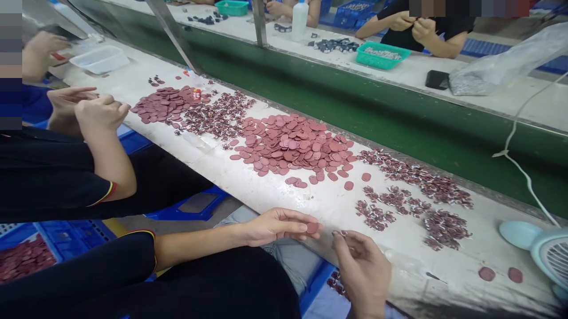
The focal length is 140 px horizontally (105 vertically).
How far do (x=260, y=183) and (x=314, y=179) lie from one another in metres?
0.16

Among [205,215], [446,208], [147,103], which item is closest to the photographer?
[446,208]

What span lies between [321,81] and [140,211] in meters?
1.04

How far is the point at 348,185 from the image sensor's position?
388 mm

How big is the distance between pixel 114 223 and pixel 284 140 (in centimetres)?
190.0

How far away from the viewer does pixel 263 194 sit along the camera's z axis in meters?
0.38

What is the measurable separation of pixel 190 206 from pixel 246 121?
3.378ft

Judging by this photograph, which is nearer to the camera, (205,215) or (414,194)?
(414,194)

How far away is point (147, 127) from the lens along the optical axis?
516 millimetres

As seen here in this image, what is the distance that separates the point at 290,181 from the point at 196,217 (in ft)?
2.98

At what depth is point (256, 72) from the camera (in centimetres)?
63.7

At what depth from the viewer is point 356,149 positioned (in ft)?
1.43

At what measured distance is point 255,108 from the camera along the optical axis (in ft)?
1.72

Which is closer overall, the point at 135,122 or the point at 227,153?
the point at 227,153

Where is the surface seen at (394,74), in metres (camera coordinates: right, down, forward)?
(0.497, -0.512, 0.605)

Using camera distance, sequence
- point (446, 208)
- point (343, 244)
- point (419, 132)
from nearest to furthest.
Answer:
point (343, 244), point (446, 208), point (419, 132)

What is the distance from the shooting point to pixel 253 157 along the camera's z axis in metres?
0.43

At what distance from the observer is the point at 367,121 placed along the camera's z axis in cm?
50.0

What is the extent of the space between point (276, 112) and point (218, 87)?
312 millimetres

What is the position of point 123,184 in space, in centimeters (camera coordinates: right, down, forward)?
(-45.4, 8.3, 40.3)

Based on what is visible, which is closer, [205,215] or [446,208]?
[446,208]

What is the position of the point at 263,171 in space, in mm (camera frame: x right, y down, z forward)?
(-48, 34, 411)

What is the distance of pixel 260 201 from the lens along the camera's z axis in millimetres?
378
